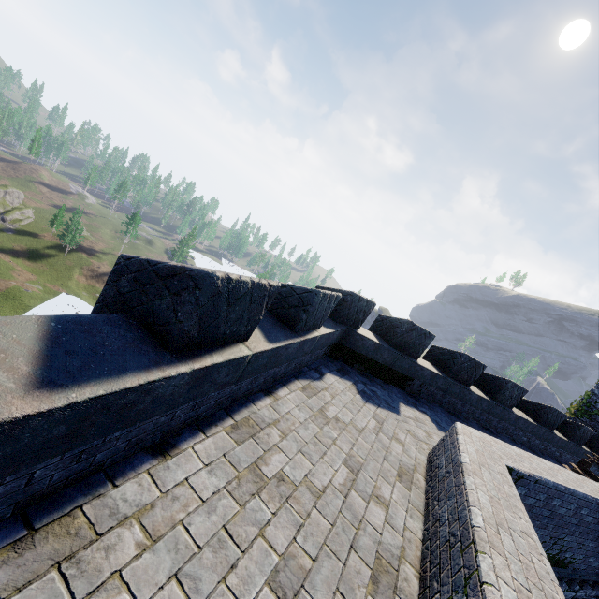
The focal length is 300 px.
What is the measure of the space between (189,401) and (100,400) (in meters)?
1.23

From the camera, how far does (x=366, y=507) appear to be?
4164 mm

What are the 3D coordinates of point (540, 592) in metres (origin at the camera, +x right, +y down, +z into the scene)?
(2.34, 2.85, 2.91)

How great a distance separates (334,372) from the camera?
7969mm

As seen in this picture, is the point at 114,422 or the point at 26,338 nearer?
the point at 26,338

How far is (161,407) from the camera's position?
282 centimetres

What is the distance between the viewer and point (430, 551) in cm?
380

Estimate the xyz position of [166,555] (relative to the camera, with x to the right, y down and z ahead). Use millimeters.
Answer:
(-1061, 2037, 2383)

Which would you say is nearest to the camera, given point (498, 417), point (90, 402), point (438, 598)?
point (90, 402)

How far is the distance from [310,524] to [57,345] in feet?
10.3

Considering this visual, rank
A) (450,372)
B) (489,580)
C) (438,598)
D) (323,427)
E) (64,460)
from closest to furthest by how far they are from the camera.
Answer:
(64,460) < (489,580) < (438,598) < (323,427) < (450,372)

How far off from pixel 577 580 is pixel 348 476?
1216cm

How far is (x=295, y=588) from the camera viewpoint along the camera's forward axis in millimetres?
2732

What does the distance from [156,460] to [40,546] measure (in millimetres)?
1049

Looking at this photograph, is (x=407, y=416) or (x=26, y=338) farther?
(x=407, y=416)

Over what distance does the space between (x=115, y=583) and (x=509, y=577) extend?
11.3 ft

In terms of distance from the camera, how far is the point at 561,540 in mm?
7902

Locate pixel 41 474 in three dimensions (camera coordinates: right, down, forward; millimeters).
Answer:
(-1784, 1214, 2072)

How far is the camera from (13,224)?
5956 centimetres

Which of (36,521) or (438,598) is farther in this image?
(438,598)

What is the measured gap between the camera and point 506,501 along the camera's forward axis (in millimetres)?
4320

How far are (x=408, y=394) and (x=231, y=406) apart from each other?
7.45m

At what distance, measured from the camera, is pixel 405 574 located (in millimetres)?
3541
